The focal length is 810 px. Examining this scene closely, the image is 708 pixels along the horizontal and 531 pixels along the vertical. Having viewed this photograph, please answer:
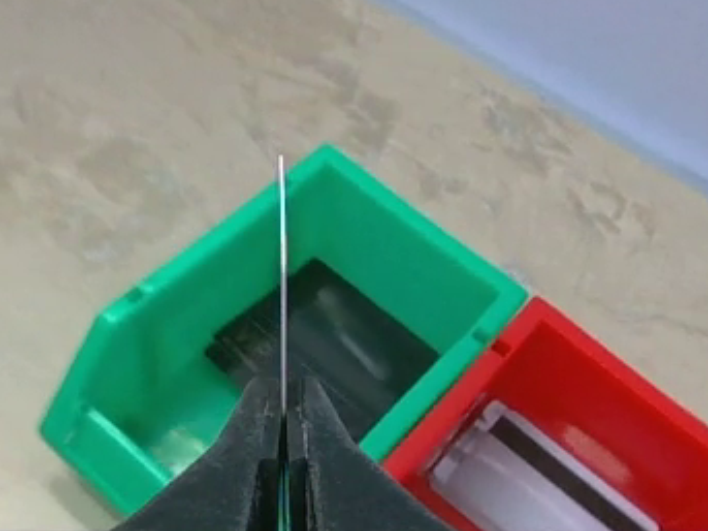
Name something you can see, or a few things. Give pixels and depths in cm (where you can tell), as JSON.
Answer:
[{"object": "dark card", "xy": [329, 337], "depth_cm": 41.0}, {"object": "pale striped card", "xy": [525, 474], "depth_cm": 38.4}, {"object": "green bin", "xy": [124, 399], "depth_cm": 35.5}, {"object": "thin card", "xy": [283, 246]}]

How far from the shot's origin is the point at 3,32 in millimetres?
509

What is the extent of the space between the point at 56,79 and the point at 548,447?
1.169 ft

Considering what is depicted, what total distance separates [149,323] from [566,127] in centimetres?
32.9

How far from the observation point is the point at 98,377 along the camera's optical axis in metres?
0.33

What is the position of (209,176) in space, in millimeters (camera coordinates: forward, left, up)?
(468, 84, 51)

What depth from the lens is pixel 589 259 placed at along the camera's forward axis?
19.00 inches

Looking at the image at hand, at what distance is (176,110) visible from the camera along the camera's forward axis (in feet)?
1.62

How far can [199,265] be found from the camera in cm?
33.9

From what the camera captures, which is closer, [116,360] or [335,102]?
[116,360]

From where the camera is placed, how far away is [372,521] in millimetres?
82

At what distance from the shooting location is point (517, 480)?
15.03 inches

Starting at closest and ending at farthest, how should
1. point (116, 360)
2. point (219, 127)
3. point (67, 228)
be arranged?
1. point (116, 360)
2. point (67, 228)
3. point (219, 127)

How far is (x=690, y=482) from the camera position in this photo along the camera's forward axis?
34.6 centimetres

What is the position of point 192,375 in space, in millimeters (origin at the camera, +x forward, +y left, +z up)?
(385, 78, -53)

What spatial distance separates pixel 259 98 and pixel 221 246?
0.637 ft

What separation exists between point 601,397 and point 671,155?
26.4cm

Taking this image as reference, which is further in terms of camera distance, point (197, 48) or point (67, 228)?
point (197, 48)
